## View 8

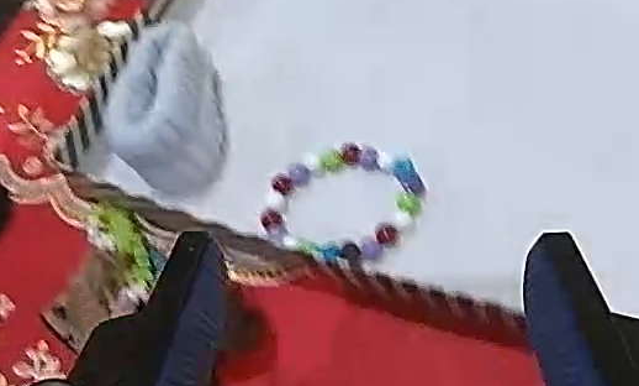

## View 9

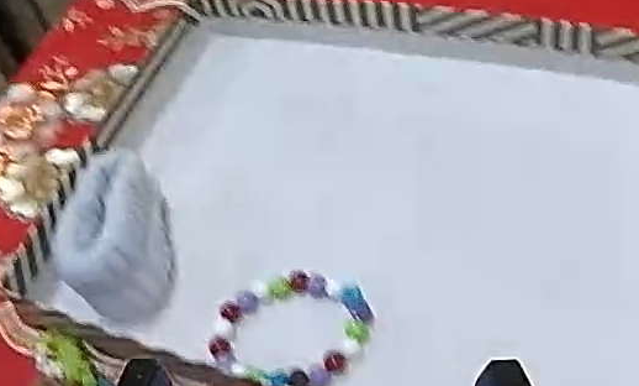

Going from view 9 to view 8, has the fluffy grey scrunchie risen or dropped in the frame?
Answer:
risen
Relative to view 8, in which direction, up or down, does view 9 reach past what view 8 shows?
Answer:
up
